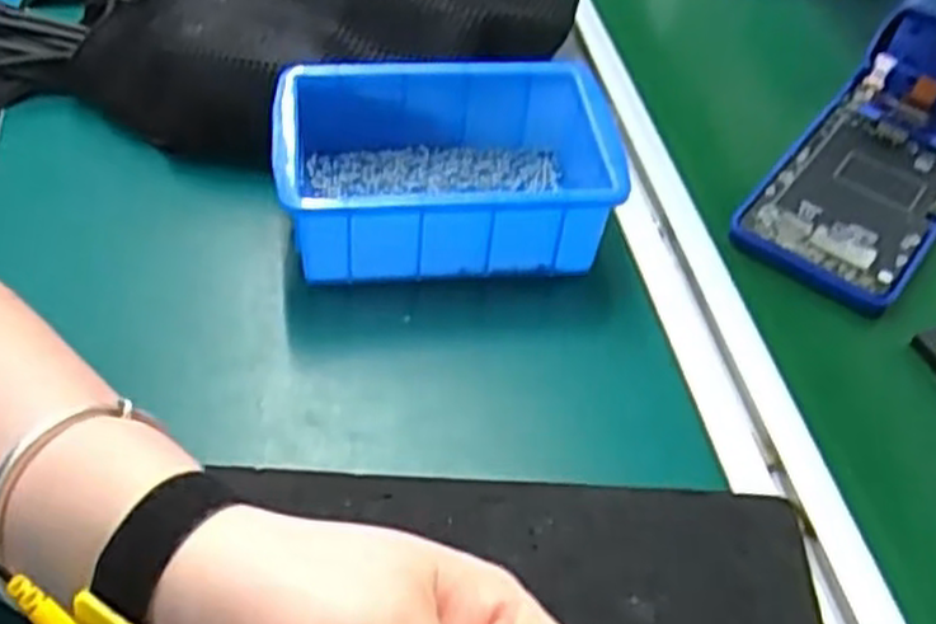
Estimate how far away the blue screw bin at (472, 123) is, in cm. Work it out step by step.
Opposite edges: (272, 176), (628, 163)
Physical size ≈ 16.5 cm
Size in the image = √((628 - 272)² + (176 - 163)²) = 356 px
Focal length ≈ 960 px
Depth = focal length · physical size / size in the image = 960 · 16.5 / 356 = 44.5 cm
